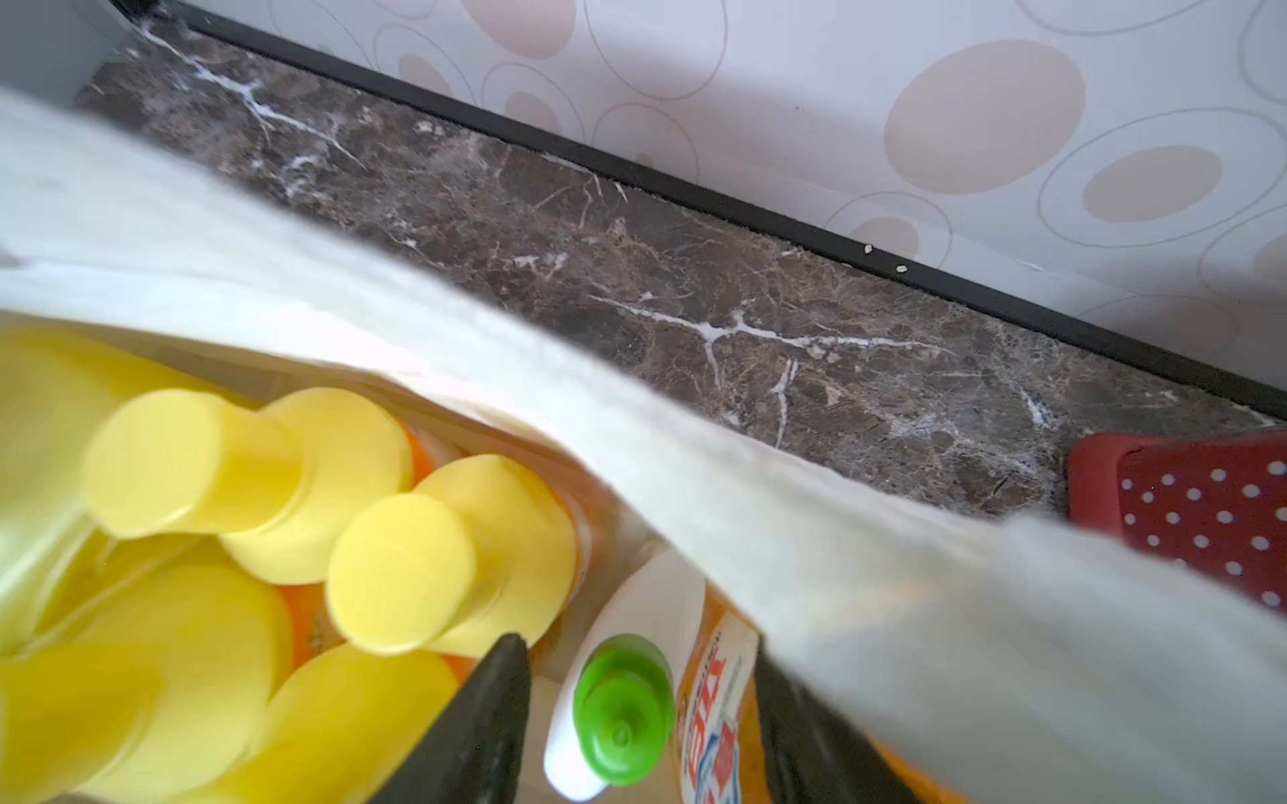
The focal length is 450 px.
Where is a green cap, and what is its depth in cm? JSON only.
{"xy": [623, 701], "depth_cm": 11.7}
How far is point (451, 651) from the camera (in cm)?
11.3
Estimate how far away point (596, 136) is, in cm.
41.5
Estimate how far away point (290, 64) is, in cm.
43.3
